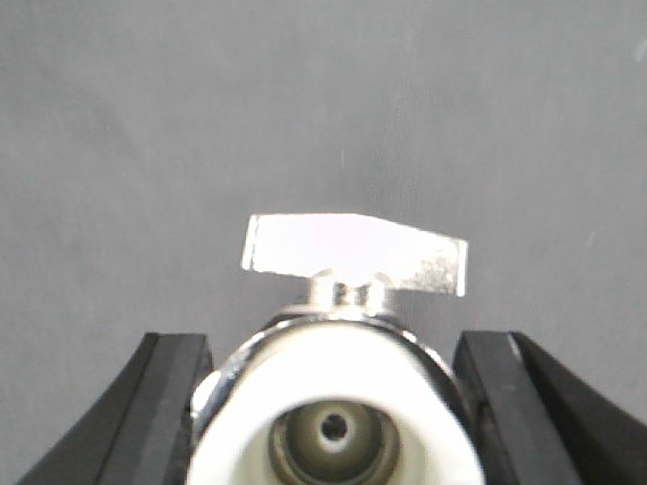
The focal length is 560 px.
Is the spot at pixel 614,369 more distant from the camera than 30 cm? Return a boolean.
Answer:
true
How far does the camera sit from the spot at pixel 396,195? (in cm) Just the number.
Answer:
52.1
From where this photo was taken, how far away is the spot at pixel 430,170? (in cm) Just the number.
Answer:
53.6
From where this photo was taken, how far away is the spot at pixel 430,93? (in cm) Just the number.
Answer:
57.9
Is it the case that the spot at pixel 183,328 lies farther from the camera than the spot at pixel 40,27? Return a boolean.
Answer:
false
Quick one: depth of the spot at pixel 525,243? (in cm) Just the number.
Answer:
50.8
